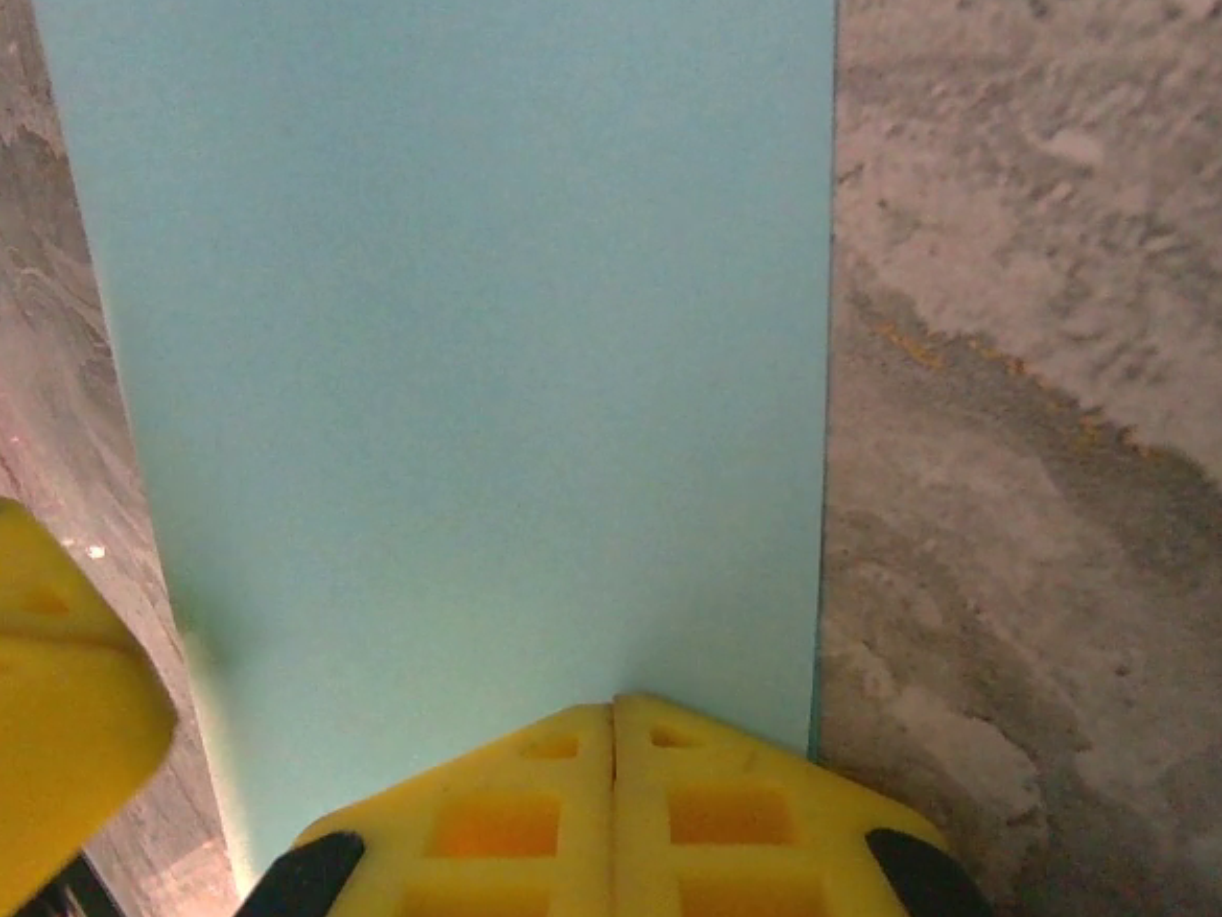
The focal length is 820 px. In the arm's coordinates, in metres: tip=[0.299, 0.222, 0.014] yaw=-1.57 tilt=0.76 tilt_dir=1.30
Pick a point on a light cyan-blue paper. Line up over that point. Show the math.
Light cyan-blue paper: pixel (458, 218)
Spot straight below the gripper: (626, 735)
Gap right in the image ≈ -0.022 m
Gap up in the image ≈ 0.059 m
Image right, in the arm's axes = (cos(yaw), sin(yaw)) = (cos(-1.57), sin(-1.57)) = (0.001, -1.000)
Image up, in the arm's axes = (-sin(yaw), cos(yaw)) = (1.000, 0.001)
Move = gap right · image right + gap up · image up = -0.022 · (0.001, -1.000) + 0.059 · (1.000, 0.001) = (0.059, 0.022) m
New position = tip + move = (0.299, 0.222) + (0.059, 0.022) = (0.358, 0.244) m
Length of the move = √(0.059² + 0.022²) = 0.063 m
Lined up to begin with (within 0.02 m)? 0.063 ≥ 0.02, so no
